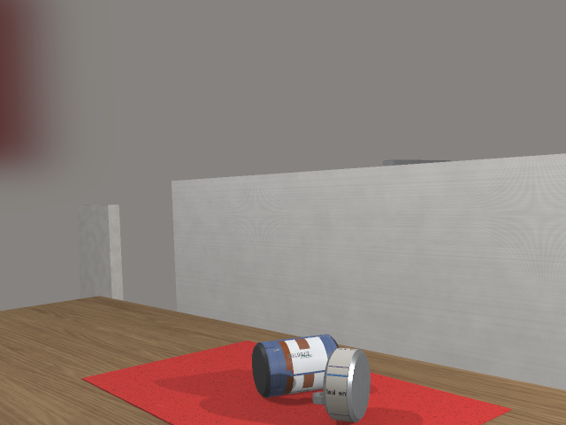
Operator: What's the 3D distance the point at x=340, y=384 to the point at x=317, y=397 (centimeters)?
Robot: 11
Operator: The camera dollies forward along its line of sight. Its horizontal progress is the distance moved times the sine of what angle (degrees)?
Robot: 88
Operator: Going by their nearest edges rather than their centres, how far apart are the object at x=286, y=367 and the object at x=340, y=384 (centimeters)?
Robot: 5
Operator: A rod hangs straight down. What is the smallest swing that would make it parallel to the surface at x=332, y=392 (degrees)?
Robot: 3
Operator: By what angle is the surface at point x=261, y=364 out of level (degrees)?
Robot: 89
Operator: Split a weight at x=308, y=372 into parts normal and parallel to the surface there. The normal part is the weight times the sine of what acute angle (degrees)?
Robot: 2
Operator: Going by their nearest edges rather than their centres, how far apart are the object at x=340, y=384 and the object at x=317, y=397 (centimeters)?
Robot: 3
